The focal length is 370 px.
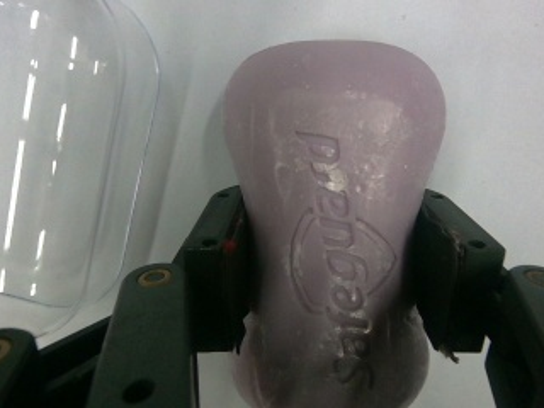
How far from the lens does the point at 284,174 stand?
7.6 cm

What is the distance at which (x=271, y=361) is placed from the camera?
8.0 cm

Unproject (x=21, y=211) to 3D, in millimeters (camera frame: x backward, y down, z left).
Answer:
(-114, 2, 75)

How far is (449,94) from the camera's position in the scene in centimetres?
9.7

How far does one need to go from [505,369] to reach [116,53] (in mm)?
118

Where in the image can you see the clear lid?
(26, 153)

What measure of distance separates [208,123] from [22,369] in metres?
0.071

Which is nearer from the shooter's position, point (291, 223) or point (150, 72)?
point (291, 223)

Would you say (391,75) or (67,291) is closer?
(391,75)

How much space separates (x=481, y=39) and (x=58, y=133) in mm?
119

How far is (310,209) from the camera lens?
0.075 meters

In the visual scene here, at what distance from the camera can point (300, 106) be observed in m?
0.074

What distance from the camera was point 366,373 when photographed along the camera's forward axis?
0.249ft

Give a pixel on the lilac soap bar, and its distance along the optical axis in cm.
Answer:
[340, 247], 7.5 cm

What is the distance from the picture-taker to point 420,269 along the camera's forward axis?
8.2 centimetres

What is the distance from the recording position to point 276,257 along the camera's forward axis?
3.10 inches

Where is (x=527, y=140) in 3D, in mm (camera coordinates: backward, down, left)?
(-98, -18, -71)

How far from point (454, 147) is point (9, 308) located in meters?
0.145
